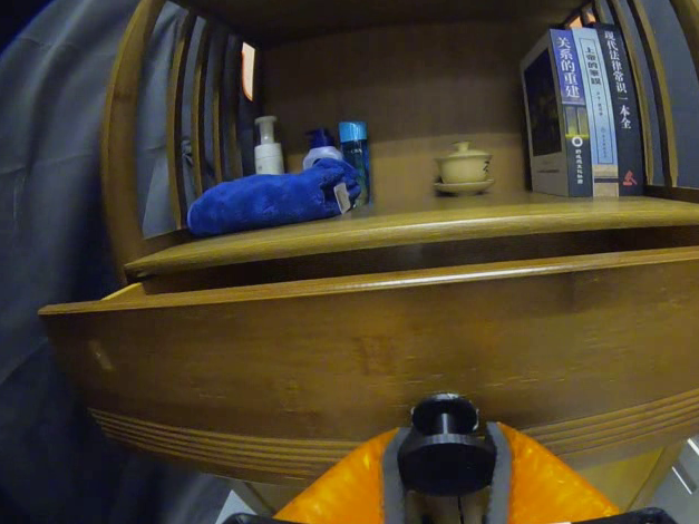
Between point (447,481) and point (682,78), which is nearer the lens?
Point (447,481).

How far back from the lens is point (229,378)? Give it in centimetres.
16.6 cm.

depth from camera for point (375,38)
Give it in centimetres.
54.8 cm.

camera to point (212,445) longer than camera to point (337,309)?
Yes.

